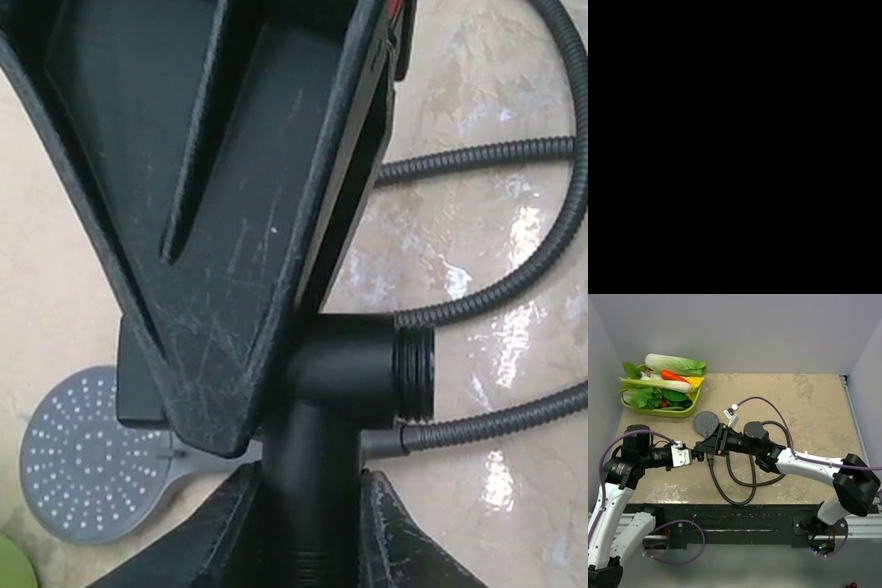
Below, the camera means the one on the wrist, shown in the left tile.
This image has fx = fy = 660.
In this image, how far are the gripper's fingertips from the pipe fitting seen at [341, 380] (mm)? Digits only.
36
